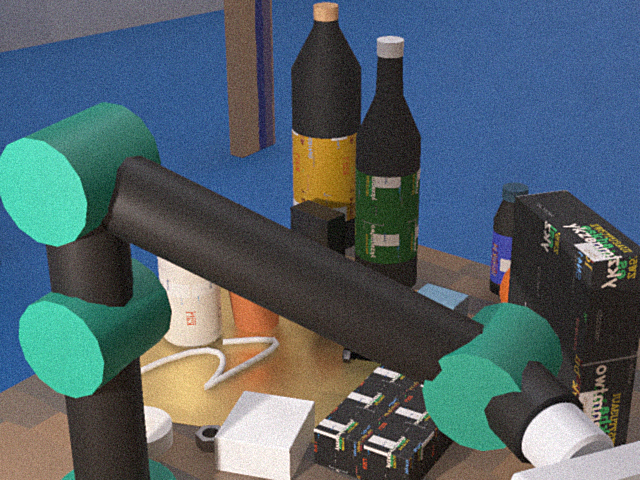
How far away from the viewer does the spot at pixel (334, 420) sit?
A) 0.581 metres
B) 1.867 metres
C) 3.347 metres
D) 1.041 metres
D)
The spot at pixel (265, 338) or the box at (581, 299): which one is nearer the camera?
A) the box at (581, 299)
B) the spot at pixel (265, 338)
A)
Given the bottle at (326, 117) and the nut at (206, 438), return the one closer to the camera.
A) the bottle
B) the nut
B)
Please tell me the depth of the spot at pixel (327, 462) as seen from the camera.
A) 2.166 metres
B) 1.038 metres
B)
